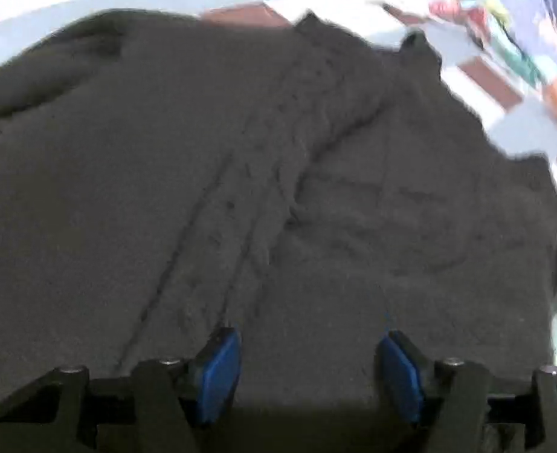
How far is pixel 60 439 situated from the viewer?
0.07 m

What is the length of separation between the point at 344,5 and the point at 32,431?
0.43 metres

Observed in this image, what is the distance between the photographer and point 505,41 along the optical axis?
0.43 metres

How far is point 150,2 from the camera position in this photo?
312 mm

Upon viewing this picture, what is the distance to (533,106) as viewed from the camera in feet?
1.37

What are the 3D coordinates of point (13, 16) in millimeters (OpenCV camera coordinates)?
(-196, -153, 262)

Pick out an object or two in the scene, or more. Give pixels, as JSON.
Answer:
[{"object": "sweater", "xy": [157, 202]}]

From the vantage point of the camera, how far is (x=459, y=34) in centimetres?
45.7

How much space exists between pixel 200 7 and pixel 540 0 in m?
0.41

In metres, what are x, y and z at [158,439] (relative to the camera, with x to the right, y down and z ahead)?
(-0.021, 0.037, 0.070)

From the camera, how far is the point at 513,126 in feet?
1.23

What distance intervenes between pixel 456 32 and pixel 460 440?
50.1cm

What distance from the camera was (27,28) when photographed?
0.845 feet

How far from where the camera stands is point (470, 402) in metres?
0.08
